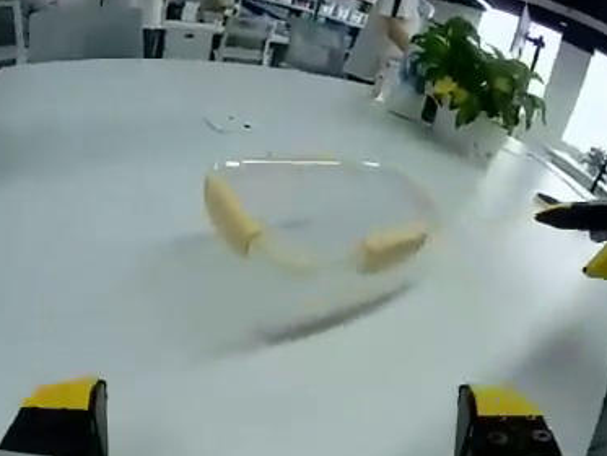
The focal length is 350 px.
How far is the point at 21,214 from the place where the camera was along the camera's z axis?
230 mm

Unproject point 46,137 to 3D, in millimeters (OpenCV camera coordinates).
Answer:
(-337, -120, 350)

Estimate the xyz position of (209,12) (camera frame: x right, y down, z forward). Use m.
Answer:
(-1.282, -3.013, 4.002)

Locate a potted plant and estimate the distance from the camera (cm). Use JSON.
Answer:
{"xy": [479, 77], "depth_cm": 69.3}

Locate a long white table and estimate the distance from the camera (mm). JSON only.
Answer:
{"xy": [96, 248], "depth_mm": 230}

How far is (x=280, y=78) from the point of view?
97.7 centimetres

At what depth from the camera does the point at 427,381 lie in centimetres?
21.2

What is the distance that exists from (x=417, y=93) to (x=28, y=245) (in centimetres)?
98.5

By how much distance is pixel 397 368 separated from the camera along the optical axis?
0.711 feet

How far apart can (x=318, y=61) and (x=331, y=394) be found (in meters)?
2.54

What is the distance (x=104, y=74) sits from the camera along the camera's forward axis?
0.66 m

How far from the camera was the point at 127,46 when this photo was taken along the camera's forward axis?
3.679 feet

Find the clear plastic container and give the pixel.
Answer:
[316, 215]

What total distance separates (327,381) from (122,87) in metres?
0.66

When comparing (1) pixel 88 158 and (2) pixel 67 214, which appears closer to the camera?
(2) pixel 67 214

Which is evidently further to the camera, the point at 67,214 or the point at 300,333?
the point at 67,214

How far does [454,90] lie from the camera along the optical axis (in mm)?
698

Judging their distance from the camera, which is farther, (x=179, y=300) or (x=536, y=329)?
(x=536, y=329)

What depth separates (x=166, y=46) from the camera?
2.60 meters

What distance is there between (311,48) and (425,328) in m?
2.48
